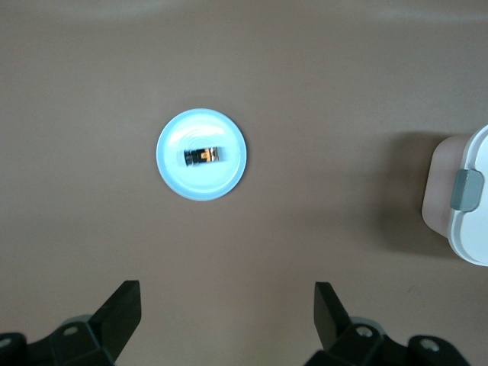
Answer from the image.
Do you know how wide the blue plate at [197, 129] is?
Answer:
About 18.3cm across.
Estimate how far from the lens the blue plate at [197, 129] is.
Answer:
Somewhere near 60.4cm.
